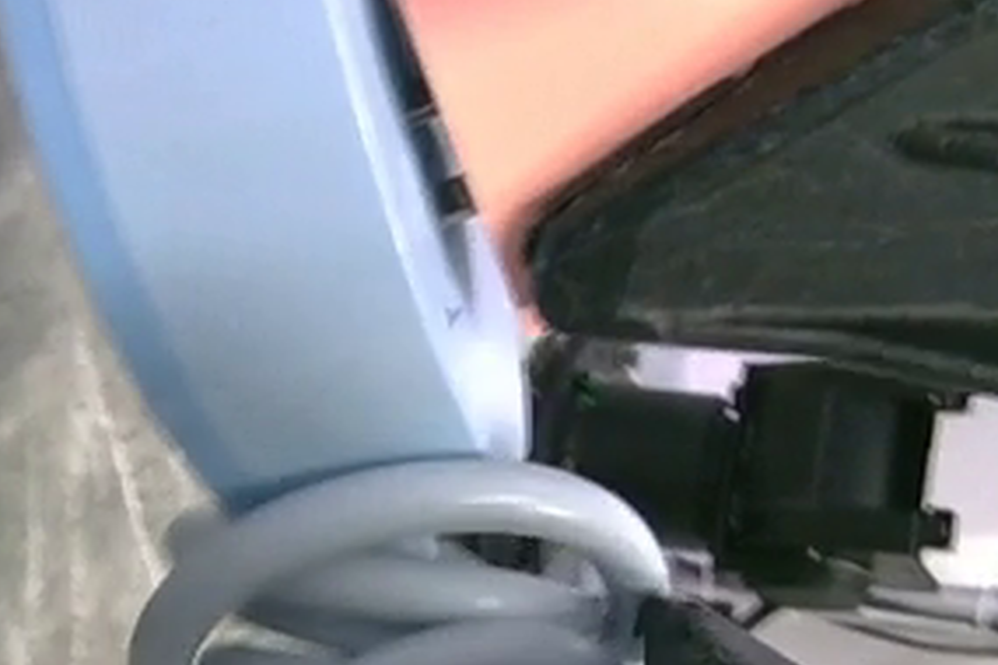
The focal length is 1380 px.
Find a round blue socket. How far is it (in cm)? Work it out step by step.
Location: (316, 327)
Edges: (29, 119), (376, 9)
Size in the image = √((376 − 29)² + (119 − 9)²) = 364 px
True size ≈ 3.0 cm
Depth = focal length × true size / size in the image = 1380 × 3.0 / 364 = 11.4 cm
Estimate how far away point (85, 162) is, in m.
0.113
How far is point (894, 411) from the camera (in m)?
0.462
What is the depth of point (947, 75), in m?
0.113
